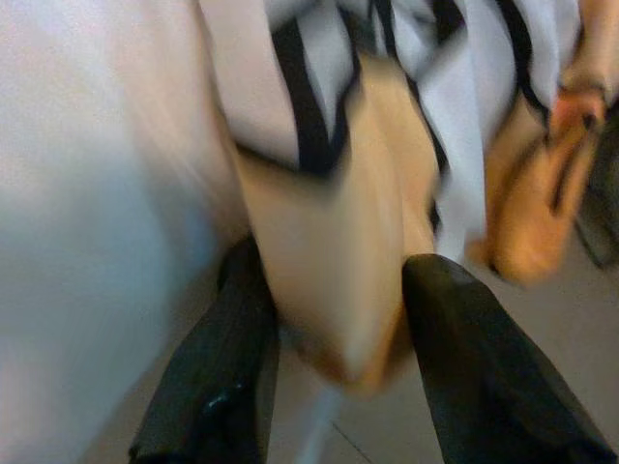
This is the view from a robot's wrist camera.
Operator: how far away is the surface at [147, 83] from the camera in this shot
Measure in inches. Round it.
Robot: Close to 3in.
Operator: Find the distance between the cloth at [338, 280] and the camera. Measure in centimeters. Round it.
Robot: It's about 7cm away.
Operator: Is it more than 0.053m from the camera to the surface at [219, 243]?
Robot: yes
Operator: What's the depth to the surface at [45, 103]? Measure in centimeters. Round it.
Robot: It's 7cm away.
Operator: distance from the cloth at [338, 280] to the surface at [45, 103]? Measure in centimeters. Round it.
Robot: ~6cm
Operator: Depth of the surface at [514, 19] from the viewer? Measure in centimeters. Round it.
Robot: 13cm.
